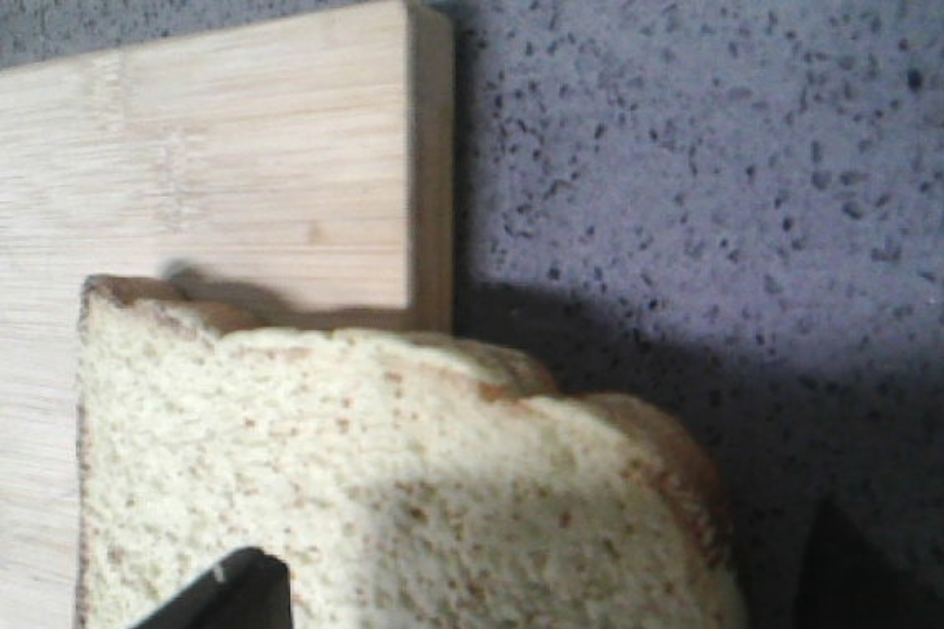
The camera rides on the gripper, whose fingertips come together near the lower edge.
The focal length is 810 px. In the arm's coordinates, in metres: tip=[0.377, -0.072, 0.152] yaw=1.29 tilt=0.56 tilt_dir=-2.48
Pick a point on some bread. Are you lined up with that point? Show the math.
Bread: pixel (519, 610)
Where the gripper would land: (573, 580)
Gap right in the picture ≈ -0.010 m
Gap up in the picture ≈ -0.006 m
Picture right, in the arm's axes = (cos(yaw), sin(yaw)) = (cos(1.29), sin(1.29)) = (0.277, 0.961)
Picture up, in the arm's axes = (-sin(yaw), cos(yaw)) = (-0.961, 0.277)
Move = gap right · picture right + gap up · picture up = -0.010 · (0.277, 0.961) + (-0.006) · (-0.961, 0.277) = (0.003, -0.011) m
Goal = tip + move = (0.377, -0.072) + (0.003, -0.011) = (0.380, -0.083) m
Distance to move = √(0.003² + (-0.011)²) = 0.011 m
Lined up (within 0.02 m)? 0.011 < 0.02, so yes
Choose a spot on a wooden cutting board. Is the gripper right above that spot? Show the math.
Wooden cutting board: pixel (261, 165)
Where the gripper would land: (573, 580)
Gap right in the picture ≈ -0.075 m
Gap up in the picture ≈ 0.075 m
Picture right, in the arm's axes = (cos(yaw), sin(yaw)) = (cos(1.29), sin(1.29)) = (0.277, 0.961)
Picture up, in the arm's axes = (-sin(yaw), cos(yaw)) = (-0.961, 0.277)
Move = gap right · picture right + gap up · picture up = -0.075 · (0.277, 0.961) + 0.075 · (-0.961, 0.277) = (-0.093, -0.051) m
Goal = tip + move = (0.377, -0.072) + (-0.093, -0.051) = (0.284, -0.123) m
Distance to move = √((-0.093)² + (-0.051)²) = 0.106 m
Lined up (within 0.02 m)? 0.106 ≥ 0.02, so no
